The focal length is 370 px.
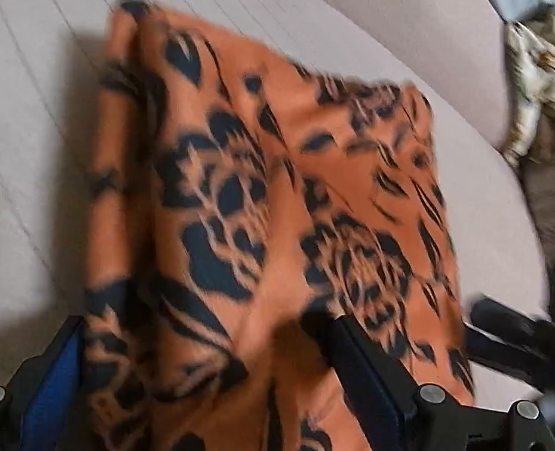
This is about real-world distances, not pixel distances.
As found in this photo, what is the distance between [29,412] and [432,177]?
265 mm

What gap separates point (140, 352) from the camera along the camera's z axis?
0.10m

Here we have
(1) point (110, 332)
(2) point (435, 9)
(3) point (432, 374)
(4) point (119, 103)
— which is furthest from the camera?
(2) point (435, 9)

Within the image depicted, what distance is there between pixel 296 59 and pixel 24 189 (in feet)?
0.81

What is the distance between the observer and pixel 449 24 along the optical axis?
0.52m

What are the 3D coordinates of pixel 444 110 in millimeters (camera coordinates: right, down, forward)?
(306, -199, 583)

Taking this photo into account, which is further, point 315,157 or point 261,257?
point 315,157

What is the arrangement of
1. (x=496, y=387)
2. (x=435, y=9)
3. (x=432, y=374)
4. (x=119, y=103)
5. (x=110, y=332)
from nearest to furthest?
(x=110, y=332)
(x=119, y=103)
(x=432, y=374)
(x=496, y=387)
(x=435, y=9)

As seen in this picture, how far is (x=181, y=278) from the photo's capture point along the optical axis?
0.330ft

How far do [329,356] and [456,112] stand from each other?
688 millimetres

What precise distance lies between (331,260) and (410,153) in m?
0.14

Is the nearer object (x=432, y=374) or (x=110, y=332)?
(x=110, y=332)

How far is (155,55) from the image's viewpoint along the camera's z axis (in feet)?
0.40

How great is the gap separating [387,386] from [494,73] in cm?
75.5

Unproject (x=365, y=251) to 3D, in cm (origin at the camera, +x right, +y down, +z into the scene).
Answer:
(4.0, 1.1, 16.2)

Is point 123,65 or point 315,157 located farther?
point 315,157

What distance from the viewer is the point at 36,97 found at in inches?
5.19

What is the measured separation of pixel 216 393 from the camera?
9.4cm

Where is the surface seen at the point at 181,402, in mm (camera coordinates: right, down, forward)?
(-25, 49, 91)

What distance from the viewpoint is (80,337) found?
0.312ft

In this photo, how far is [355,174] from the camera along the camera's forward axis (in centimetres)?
20.4

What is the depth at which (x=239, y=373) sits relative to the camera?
10.0 centimetres

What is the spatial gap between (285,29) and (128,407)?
0.33 m
